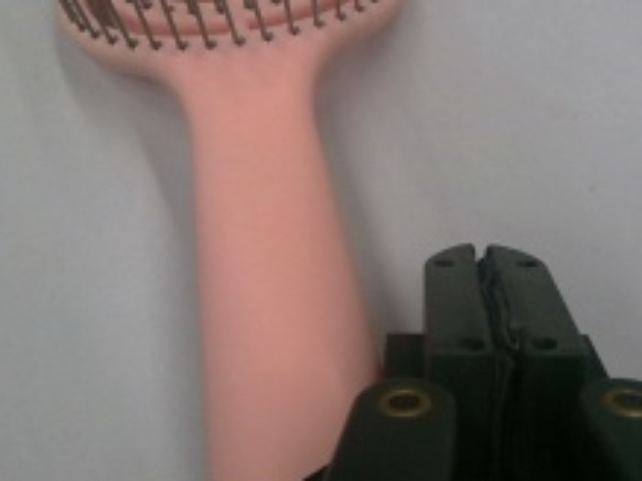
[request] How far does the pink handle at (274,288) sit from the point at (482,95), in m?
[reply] Just about 0.065 metres.
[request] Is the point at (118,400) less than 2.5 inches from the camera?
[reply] No.
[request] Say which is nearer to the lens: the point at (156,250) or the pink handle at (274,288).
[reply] Looks like the pink handle at (274,288).
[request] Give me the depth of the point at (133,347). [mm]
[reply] Estimated at 114 millimetres.
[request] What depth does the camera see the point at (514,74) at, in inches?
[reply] The point at (514,74) sits about 5.2 inches away.
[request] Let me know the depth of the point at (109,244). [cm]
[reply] Roughly 12.3 centimetres.
